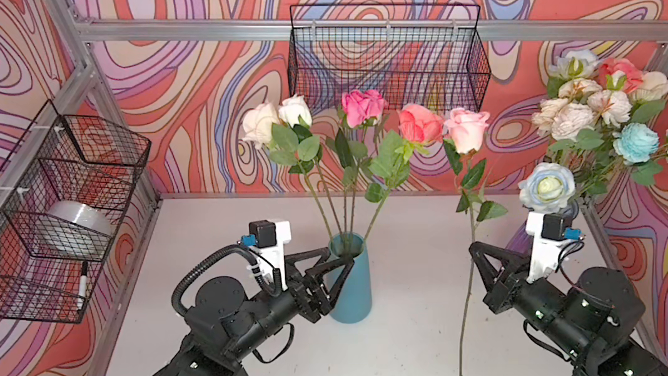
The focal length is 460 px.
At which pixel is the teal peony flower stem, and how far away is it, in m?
(637, 144), 0.796 m
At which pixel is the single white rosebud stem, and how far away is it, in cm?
(299, 143), 76.1 cm
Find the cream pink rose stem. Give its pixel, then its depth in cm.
(644, 96), 83.3 cm
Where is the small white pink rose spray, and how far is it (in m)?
(282, 128), 0.752 m
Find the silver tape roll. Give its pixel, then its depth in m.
(90, 231), 0.716 m
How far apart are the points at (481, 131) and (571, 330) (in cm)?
27.3
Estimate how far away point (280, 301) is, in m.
0.61
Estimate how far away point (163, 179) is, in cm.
122.9
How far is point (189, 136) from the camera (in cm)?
113.3
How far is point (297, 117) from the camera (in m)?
0.74
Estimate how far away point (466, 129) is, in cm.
59.0
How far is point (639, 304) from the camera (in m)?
0.49
